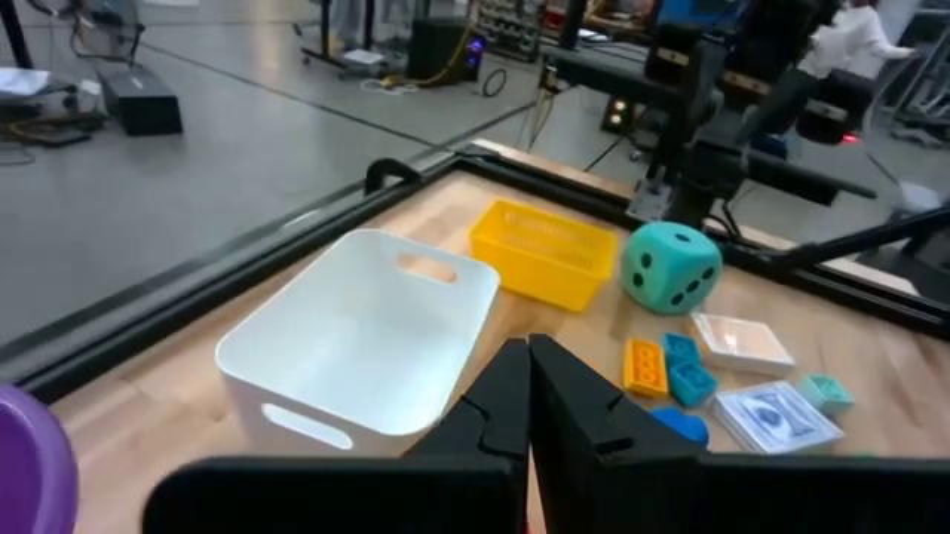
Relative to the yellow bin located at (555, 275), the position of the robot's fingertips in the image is lower.
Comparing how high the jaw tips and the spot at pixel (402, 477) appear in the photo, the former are higher.
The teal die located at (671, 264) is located 18 inches from the end effector's fingertips.
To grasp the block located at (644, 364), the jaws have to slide right.
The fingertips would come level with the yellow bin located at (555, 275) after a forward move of 15 inches.
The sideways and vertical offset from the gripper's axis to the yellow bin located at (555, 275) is 3 inches right and 5 inches down.
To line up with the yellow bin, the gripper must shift right.
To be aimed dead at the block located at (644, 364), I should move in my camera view down.
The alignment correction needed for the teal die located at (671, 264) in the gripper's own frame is 8 inches right and 4 inches down.
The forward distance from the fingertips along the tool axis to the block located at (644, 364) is 11 inches.
